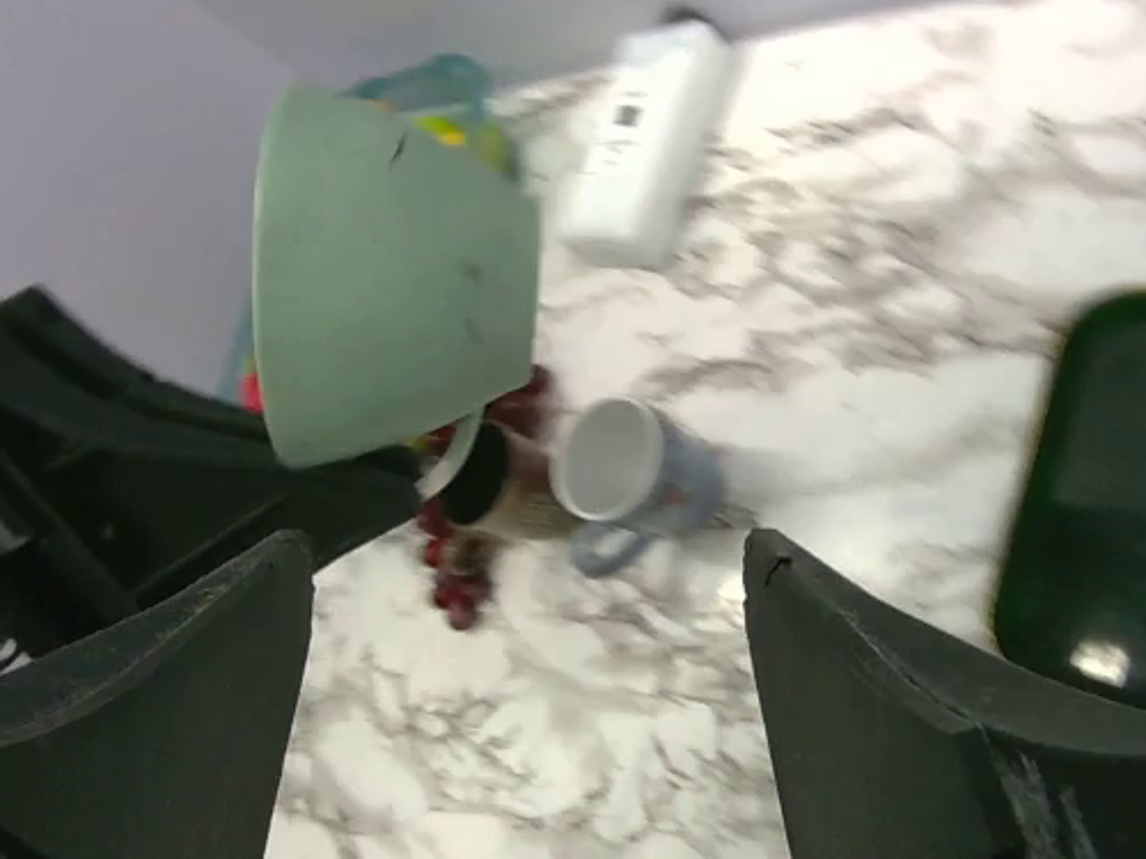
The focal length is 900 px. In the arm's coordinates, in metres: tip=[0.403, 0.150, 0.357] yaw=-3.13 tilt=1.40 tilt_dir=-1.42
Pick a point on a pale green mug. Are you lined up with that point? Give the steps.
Pale green mug: at (397, 243)
Spot straight below the gripper: (1044, 756)
Offset right in the picture ≈ -0.027 m
Offset up in the picture ≈ 0.073 m
Picture right, in the arm's axes = (cos(yaw), sin(yaw)) = (cos(-3.13), sin(-3.13)) = (-1.000, -0.012)
Picture up, in the arm's axes = (-sin(yaw), cos(yaw)) = (0.012, -1.000)
Move = offset right × picture right + offset up × picture up = -0.027 × (-1.000, -0.012) + 0.073 × (0.012, -1.000) = (0.028, -0.073) m
Goal = tip + move = (0.403, 0.150) + (0.028, -0.073) = (0.431, 0.077) m
Length of the move = √(0.028² + (-0.073)²) = 0.078 m
Lined up (within 0.02 m)? 0.078 ≥ 0.02, so no
